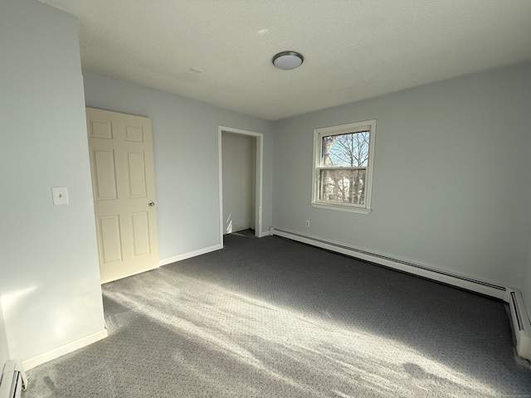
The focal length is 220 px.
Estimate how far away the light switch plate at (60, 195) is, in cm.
151.9
